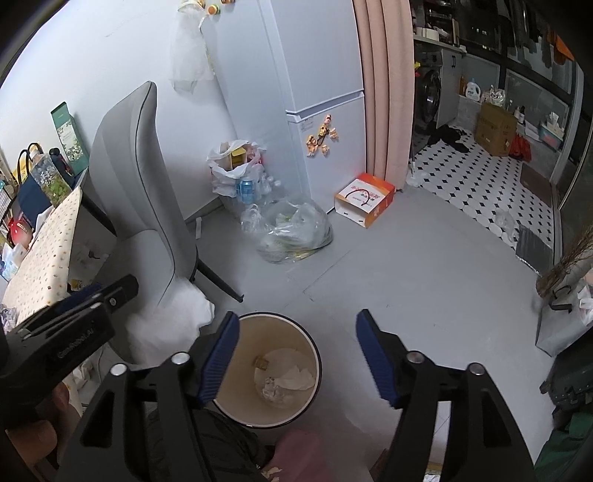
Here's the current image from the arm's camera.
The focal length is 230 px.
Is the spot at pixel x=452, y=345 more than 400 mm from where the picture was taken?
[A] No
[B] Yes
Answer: B
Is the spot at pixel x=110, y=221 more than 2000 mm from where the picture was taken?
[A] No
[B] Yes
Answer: A
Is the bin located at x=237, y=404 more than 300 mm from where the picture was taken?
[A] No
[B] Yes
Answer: B
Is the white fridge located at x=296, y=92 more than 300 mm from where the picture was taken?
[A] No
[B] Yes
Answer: B
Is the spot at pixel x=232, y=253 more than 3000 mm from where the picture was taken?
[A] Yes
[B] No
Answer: B
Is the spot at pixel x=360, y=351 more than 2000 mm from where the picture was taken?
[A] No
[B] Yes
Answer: A
